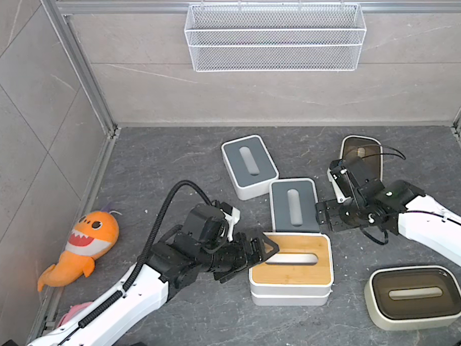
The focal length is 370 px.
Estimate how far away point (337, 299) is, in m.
0.869
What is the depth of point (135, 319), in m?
0.519
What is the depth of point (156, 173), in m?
1.110
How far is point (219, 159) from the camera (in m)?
1.129
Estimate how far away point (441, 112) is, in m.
1.256
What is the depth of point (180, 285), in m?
0.577
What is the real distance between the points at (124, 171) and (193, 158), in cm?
21.0
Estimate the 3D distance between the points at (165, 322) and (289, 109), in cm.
72.7
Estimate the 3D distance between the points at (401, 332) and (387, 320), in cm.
8.4
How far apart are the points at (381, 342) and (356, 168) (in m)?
0.427
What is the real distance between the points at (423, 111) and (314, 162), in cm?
42.9
